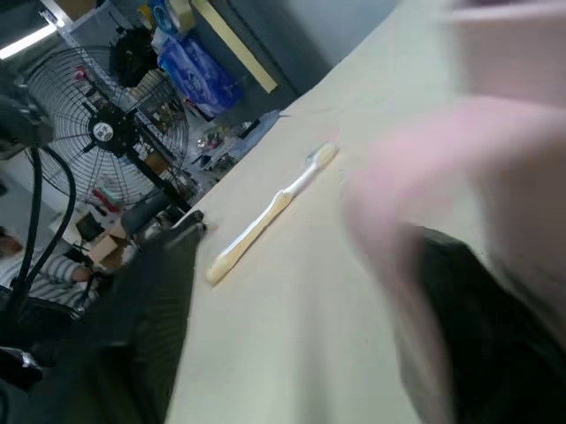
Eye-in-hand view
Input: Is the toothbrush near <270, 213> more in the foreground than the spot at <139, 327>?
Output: No.
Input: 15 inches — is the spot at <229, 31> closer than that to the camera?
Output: No.
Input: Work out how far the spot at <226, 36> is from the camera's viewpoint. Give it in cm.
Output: That's 90.7 centimeters.
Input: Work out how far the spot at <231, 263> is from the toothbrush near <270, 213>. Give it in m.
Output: About 0.060 meters, straight-line.
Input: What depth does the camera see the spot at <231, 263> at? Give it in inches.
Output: Roughly 12.9 inches.
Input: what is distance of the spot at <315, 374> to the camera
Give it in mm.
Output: Around 170 millimeters.
